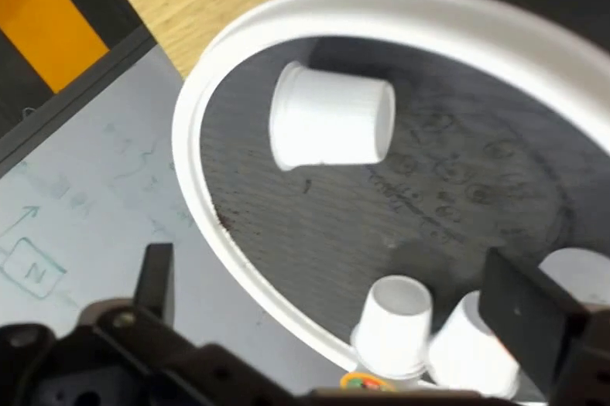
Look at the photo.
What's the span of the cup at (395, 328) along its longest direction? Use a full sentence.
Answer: The estimated length of the cup at (395, 328) is 66 millimetres.
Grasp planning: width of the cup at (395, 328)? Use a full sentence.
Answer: The estimated width of the cup at (395, 328) is 43 millimetres.
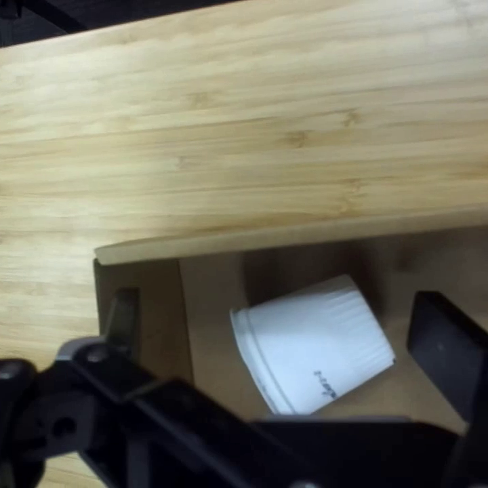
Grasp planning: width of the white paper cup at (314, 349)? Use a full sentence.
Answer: The estimated width of the white paper cup at (314, 349) is 47 millimetres.
